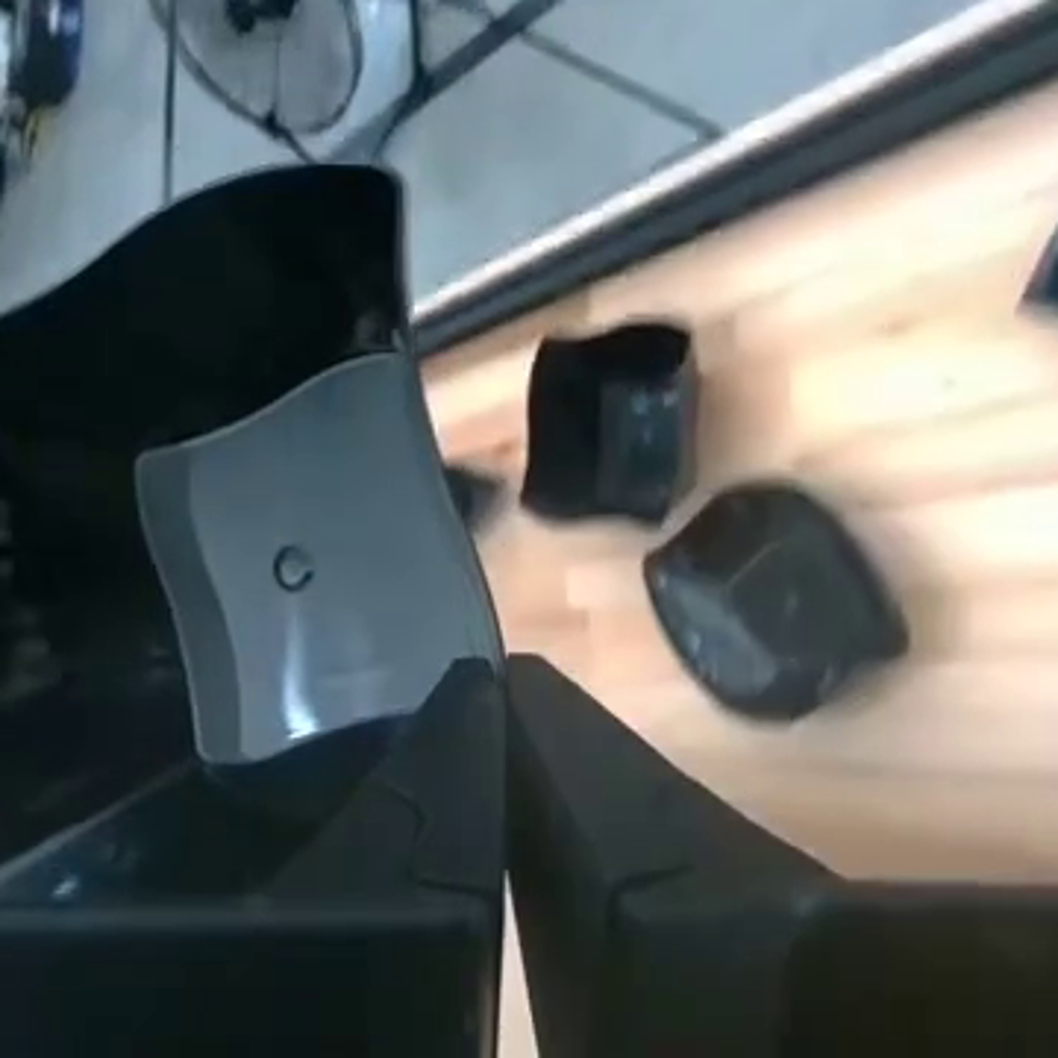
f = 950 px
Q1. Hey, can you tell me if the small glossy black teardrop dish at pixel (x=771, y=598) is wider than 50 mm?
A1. yes

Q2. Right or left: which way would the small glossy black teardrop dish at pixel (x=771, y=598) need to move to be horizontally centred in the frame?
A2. left

